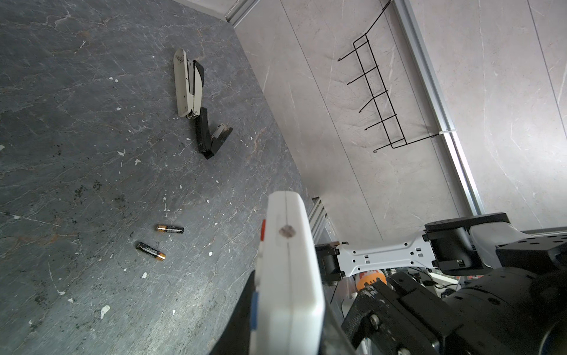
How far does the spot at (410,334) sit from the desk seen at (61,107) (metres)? 0.451 meters
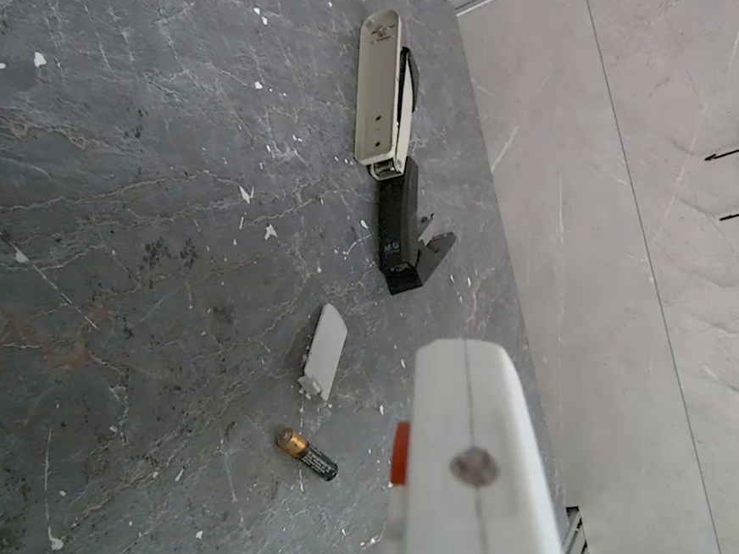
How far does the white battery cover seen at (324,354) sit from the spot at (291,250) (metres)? 0.063 meters
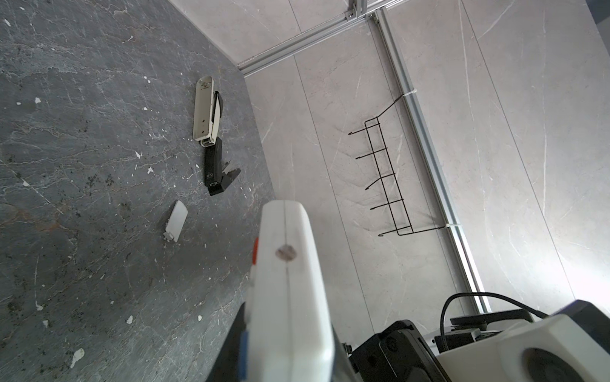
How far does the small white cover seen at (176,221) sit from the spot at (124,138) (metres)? 0.122 meters
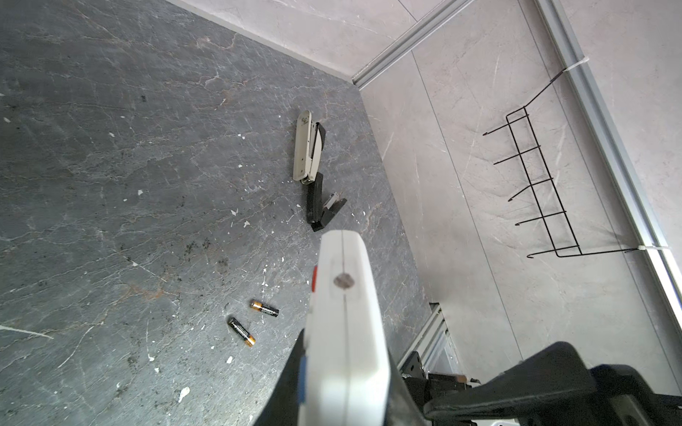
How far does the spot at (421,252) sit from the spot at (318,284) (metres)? 0.784 meters
